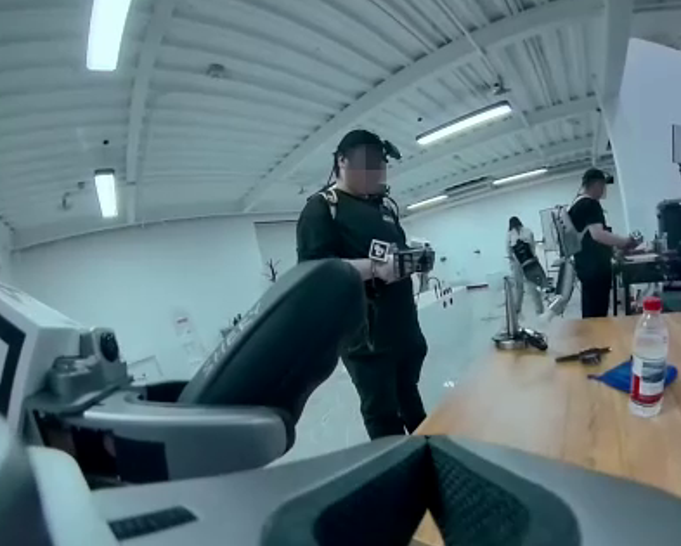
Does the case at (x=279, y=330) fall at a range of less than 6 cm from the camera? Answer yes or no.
no
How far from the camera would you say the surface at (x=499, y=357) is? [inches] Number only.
27.5
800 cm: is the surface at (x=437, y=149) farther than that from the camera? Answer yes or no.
no
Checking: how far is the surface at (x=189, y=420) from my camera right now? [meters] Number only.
0.100
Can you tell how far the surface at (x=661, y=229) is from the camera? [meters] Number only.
1.492
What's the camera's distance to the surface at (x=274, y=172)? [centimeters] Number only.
400.4
